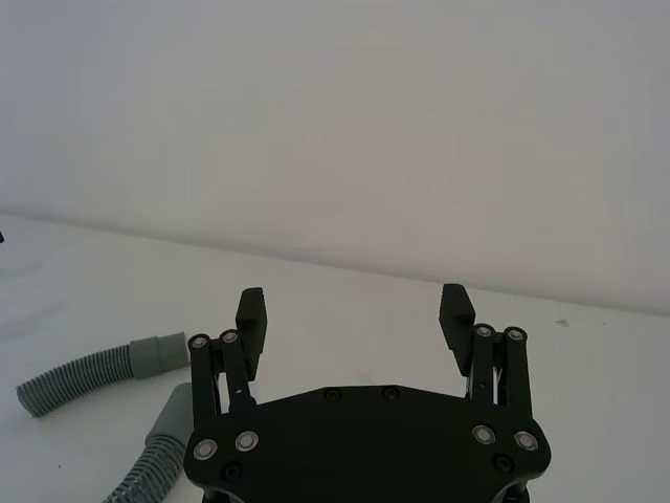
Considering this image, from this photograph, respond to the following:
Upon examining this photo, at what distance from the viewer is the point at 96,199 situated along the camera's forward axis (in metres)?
0.508

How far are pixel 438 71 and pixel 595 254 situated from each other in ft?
0.751

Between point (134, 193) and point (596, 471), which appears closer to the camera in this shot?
point (596, 471)

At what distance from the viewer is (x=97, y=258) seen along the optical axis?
42.6cm

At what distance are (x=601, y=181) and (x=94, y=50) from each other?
504mm

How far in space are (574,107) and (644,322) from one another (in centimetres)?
20.5

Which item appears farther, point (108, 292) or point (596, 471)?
point (108, 292)

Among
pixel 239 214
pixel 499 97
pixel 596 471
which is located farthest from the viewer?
pixel 239 214

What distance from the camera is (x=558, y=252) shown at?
1.306 ft

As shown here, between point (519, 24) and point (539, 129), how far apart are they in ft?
0.279

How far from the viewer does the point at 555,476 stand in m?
0.242

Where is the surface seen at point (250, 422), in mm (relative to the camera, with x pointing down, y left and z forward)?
(45, 23, 107)

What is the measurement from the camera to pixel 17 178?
1.701ft

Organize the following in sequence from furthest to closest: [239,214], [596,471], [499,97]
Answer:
1. [239,214]
2. [499,97]
3. [596,471]

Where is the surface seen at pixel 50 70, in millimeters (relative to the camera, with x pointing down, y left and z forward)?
(-192, 305, 433)

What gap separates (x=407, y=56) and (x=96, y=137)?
1.168ft

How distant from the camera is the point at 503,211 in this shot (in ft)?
1.279

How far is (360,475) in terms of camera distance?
0.094 meters

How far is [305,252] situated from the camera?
46.4 centimetres

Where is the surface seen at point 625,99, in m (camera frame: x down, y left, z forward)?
(-0.123, -0.232, 0.327)

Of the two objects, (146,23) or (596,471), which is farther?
(146,23)

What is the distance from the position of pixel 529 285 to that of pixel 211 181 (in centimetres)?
35.9

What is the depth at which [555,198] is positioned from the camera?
373mm
